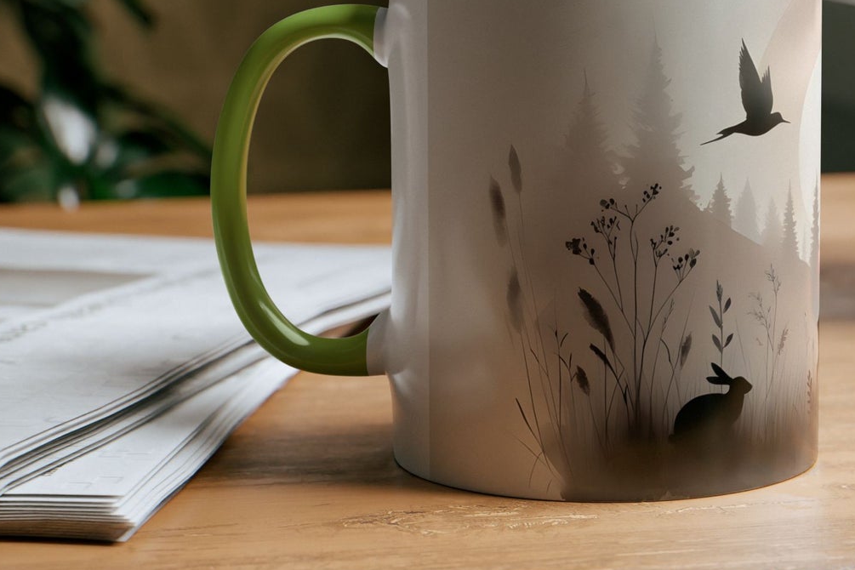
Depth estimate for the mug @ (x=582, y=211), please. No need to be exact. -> About 40 centimeters.
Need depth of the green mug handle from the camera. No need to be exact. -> About 43 centimeters.
